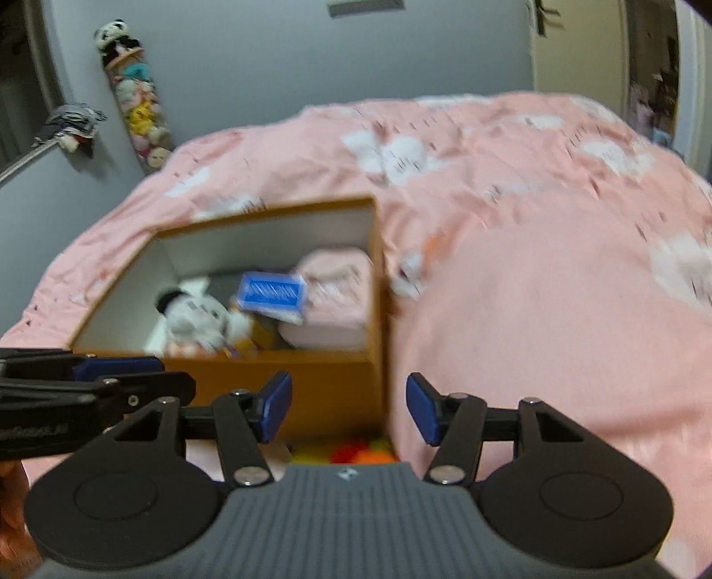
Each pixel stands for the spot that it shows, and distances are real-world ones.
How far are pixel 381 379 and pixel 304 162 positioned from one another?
0.420 m

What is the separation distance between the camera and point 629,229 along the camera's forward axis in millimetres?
206

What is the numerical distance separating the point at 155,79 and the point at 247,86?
0.664m

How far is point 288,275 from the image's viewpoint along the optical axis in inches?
16.52

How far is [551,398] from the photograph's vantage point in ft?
0.470

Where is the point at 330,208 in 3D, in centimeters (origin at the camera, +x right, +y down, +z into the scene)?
(-2.3, -10.0, 35.6)

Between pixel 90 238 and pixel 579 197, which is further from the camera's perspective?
pixel 90 238

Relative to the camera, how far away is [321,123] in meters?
0.606

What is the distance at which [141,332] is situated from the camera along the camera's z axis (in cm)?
35.3

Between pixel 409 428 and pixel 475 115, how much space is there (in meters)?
0.859

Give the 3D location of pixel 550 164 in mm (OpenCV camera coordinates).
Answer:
(384, -262, 524)

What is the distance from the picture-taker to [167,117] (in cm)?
171.6

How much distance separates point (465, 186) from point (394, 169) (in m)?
0.153

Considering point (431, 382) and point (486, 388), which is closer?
point (486, 388)

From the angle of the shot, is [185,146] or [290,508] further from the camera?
[185,146]

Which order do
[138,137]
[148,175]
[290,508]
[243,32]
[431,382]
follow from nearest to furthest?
1. [290,508]
2. [431,382]
3. [243,32]
4. [138,137]
5. [148,175]

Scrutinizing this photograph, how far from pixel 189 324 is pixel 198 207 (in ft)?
1.197

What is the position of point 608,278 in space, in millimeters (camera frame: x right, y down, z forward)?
(179, -15, 182)

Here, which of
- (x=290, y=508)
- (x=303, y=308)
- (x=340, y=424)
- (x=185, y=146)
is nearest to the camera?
(x=290, y=508)

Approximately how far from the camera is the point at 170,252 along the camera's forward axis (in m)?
0.410

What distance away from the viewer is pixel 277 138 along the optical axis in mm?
578

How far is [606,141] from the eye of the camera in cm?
53.0

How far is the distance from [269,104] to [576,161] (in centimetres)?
178.1
